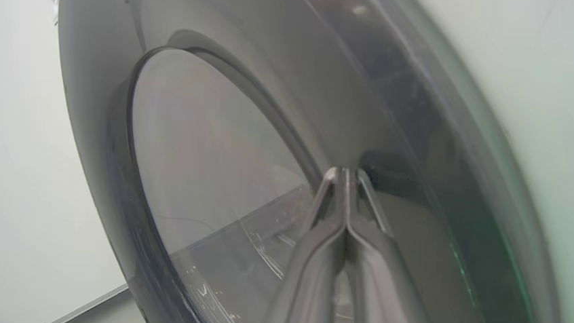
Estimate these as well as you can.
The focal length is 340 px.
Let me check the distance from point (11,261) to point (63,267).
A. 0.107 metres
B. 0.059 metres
A
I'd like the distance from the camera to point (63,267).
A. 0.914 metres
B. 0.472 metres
A
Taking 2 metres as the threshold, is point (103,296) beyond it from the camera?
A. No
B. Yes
A
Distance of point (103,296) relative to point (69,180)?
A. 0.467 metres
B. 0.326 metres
B
